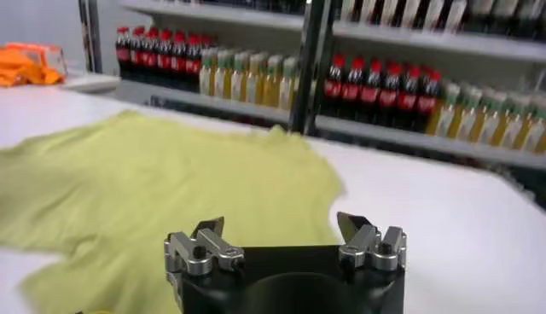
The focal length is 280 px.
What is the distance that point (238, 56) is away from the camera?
922 mm

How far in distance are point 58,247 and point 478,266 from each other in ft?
1.28

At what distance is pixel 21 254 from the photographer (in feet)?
0.79

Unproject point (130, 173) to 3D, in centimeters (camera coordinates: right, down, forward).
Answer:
(-18.5, 1.7, 35.9)

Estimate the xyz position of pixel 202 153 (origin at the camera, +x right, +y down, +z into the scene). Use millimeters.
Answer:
(-111, -11, 426)

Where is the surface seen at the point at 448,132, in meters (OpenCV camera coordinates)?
(0.511, -0.083, 0.834)

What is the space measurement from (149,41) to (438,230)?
40.96 inches

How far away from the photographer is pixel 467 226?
32.3cm

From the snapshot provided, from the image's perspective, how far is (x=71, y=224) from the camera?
10.77 inches

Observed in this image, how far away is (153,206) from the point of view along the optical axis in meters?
0.31

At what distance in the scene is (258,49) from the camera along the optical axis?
108.8cm

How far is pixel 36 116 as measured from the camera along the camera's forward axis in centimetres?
49.8

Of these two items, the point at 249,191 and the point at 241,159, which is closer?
the point at 249,191

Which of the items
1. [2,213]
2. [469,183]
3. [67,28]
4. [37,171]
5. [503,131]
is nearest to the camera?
[2,213]

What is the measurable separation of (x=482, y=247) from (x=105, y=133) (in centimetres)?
53.5

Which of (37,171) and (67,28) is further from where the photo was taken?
(67,28)

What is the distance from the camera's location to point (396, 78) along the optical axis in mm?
805

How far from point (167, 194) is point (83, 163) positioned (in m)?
0.14

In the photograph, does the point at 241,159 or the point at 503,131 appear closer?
the point at 241,159

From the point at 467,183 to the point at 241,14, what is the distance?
2.589 ft

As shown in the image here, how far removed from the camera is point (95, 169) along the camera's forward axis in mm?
360

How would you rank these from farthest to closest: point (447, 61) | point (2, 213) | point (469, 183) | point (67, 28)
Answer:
point (67, 28) > point (447, 61) > point (469, 183) > point (2, 213)

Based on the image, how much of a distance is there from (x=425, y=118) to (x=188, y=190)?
2.489 feet
